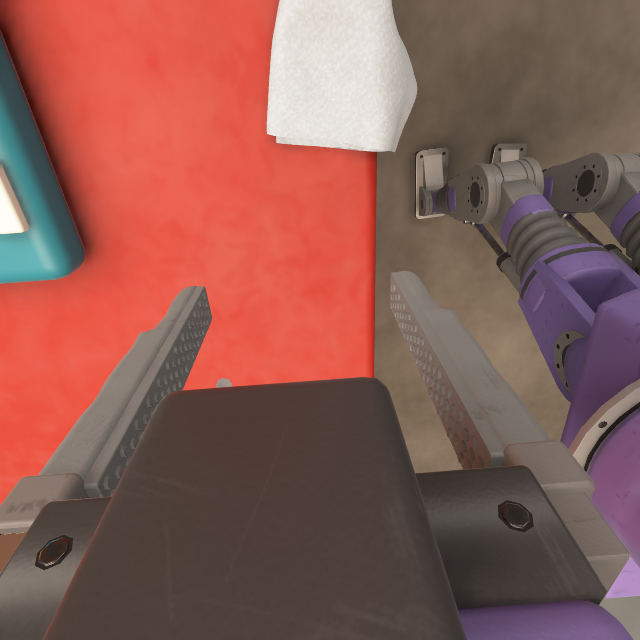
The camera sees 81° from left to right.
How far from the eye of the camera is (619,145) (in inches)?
39.33

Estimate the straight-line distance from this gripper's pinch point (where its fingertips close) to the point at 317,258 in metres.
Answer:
0.164

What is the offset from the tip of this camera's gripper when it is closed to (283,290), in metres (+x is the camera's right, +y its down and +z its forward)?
(-0.024, -0.016, 0.172)

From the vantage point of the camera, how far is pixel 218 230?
311 millimetres

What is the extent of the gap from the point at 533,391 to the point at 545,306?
1101mm

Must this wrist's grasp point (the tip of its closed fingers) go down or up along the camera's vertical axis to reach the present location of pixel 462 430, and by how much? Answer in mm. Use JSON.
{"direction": "down", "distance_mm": 38}

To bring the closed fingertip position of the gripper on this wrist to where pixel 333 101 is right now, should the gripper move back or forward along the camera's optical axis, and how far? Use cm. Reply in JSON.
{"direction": "forward", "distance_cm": 9.6}

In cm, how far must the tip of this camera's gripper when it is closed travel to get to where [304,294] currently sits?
17.5

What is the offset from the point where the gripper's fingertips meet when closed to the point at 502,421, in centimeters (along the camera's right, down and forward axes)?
(5.0, 3.4, -8.4)

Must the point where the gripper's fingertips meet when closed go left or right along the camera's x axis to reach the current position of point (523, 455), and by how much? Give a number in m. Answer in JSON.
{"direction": "right", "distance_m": 0.049}

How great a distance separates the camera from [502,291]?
1.198 metres

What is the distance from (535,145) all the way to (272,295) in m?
0.993

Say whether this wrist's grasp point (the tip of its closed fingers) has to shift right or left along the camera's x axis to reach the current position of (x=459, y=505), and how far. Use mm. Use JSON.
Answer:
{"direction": "right", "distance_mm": 30}

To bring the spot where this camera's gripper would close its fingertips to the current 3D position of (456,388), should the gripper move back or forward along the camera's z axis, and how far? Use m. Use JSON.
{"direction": "back", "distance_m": 0.072}

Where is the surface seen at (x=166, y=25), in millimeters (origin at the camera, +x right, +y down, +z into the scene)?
(-100, -191, 244)

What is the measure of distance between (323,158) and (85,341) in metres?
0.277

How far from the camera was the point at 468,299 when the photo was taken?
1.207m

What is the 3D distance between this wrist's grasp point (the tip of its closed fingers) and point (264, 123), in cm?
17.3

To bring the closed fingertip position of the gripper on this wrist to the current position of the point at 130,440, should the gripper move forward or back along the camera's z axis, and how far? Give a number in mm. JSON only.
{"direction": "back", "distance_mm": 77}

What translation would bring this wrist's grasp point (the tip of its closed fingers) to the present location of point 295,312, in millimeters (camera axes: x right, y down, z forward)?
(-14, 4, 184)
